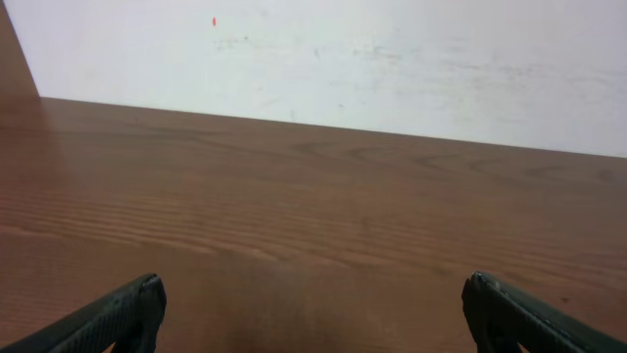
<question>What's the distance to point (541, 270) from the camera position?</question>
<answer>34.5 centimetres</answer>
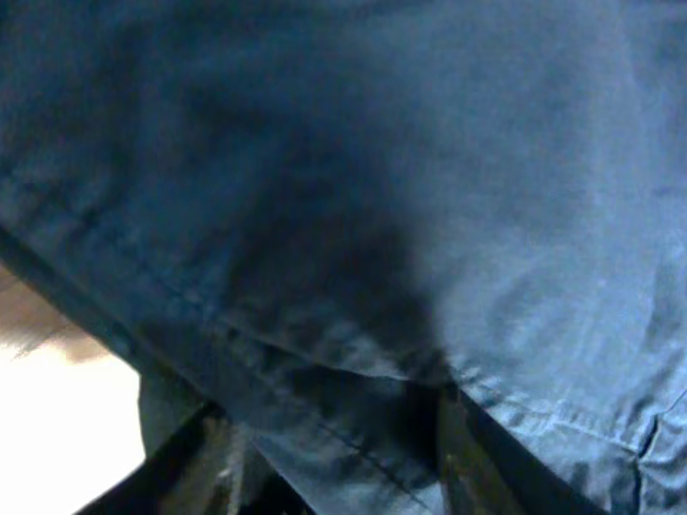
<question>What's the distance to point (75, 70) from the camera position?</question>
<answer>8.9 centimetres</answer>
